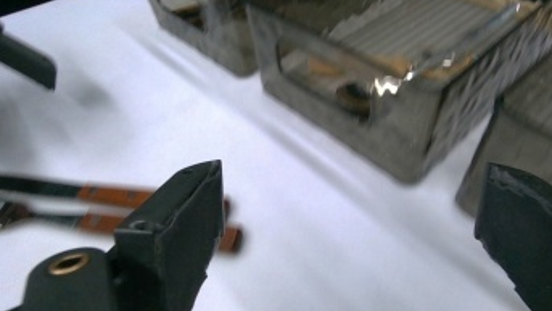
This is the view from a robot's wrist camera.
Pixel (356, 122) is 2.7 cm above the table.
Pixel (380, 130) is 3.2 cm above the table.
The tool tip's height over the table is 8.9 cm.
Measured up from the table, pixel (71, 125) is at 0.0 cm.
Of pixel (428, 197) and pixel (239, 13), pixel (239, 13) is higher.
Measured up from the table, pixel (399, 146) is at 2.7 cm.
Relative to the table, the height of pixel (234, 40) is 3.6 cm.
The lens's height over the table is 17.8 cm.
